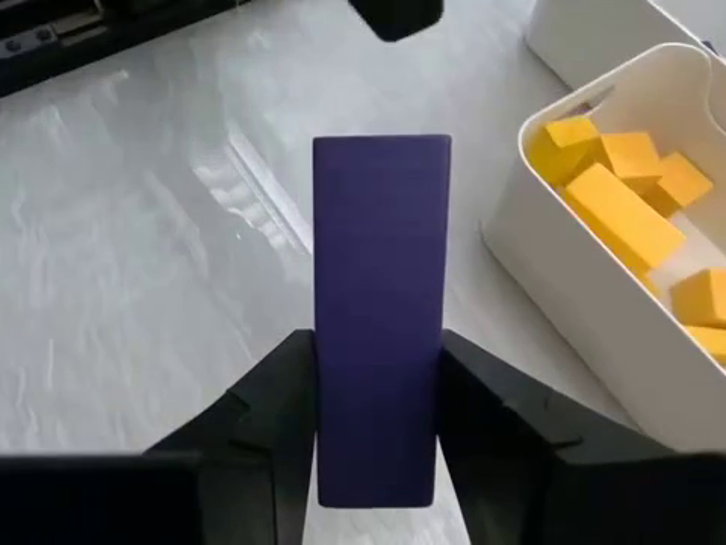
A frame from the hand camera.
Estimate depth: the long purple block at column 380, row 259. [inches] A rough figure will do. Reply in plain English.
Along the camera's viewing axis, the long purple block at column 380, row 259 is 4 inches out.
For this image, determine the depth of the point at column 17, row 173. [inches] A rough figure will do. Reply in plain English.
Relative to the camera, the point at column 17, row 173 sits at a depth of 12 inches.
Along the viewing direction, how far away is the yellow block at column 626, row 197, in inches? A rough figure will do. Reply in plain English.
The yellow block at column 626, row 197 sits 11 inches from the camera.
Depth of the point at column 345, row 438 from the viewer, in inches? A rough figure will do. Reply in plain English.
The camera sees the point at column 345, row 438 at a depth of 4 inches.
